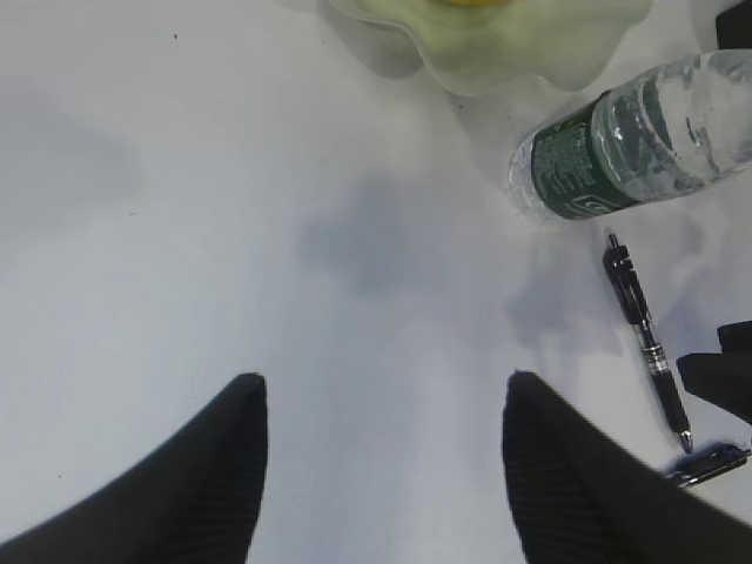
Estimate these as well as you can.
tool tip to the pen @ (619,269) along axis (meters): 0.239
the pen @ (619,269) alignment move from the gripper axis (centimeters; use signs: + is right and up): (+14.9, -6.2)
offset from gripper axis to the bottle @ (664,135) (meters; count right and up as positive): (+0.120, +0.034)
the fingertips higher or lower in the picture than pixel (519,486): higher
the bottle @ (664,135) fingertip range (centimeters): 19.8
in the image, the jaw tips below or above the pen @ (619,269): below
